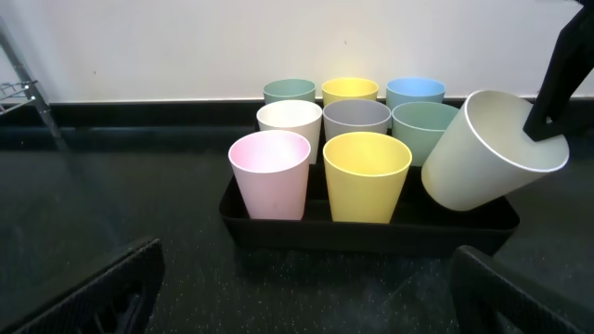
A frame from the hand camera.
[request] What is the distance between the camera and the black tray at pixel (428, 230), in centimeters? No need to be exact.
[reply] about 24cm
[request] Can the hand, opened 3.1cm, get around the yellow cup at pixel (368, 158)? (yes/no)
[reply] no
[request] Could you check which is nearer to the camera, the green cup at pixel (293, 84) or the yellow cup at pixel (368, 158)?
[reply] the yellow cup
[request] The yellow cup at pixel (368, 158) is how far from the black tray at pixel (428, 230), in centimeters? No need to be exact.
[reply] about 9cm
